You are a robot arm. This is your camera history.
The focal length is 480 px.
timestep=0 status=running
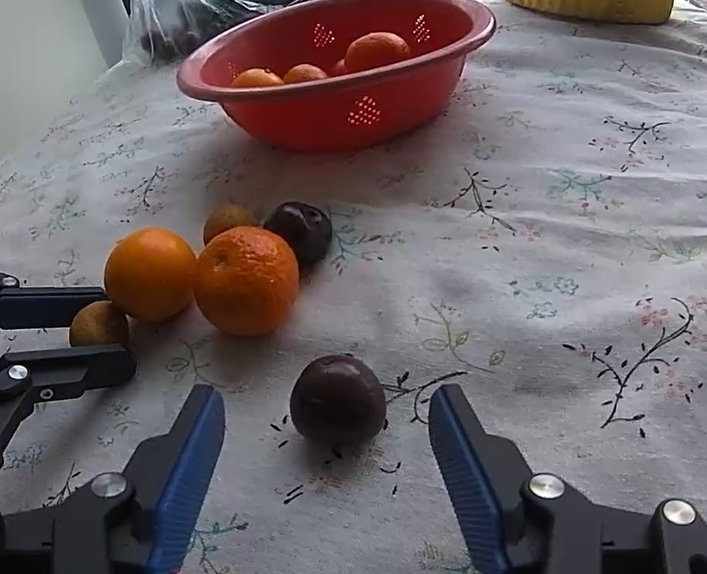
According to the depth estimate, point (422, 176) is 9.0 in from the camera.
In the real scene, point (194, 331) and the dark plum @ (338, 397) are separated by 3.2 in, point to point.
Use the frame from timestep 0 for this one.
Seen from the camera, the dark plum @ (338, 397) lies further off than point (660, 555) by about 2.9 in.
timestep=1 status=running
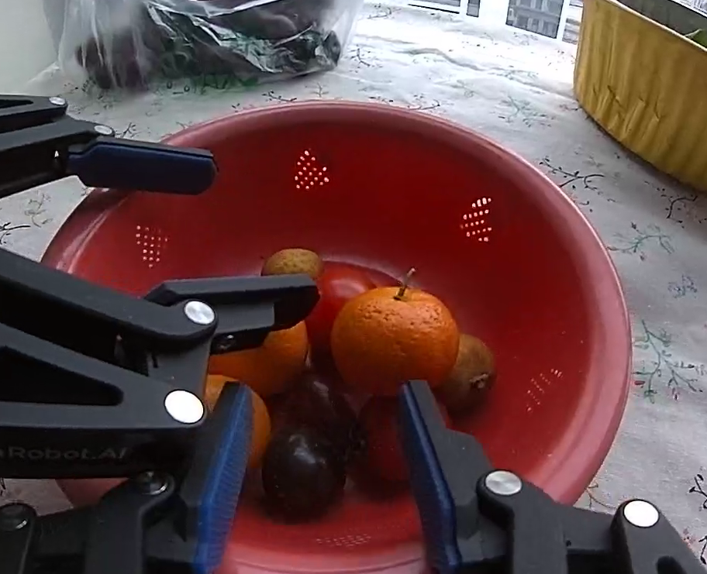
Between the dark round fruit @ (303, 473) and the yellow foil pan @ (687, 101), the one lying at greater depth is the yellow foil pan.
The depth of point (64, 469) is 2.8 in.
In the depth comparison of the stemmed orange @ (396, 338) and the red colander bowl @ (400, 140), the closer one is the stemmed orange.
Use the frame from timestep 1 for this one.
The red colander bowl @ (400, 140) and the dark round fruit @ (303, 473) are 5.6 in apart.
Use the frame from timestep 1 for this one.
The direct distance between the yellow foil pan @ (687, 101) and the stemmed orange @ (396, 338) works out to 10.1 in.
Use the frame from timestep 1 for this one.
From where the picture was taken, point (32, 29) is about 17.4 in away.
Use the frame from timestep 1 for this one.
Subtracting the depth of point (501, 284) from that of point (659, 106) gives 2.6 in.
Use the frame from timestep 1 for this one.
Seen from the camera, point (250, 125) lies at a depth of 7.7 in.
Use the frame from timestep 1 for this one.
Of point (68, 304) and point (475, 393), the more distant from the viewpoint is point (475, 393).
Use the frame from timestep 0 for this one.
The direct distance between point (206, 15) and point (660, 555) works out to 22.0 in.
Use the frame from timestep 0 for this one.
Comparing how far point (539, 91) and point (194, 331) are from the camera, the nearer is point (194, 331).
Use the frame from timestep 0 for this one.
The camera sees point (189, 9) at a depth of 17.3 in.
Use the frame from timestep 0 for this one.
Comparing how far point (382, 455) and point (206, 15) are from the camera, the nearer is point (382, 455).
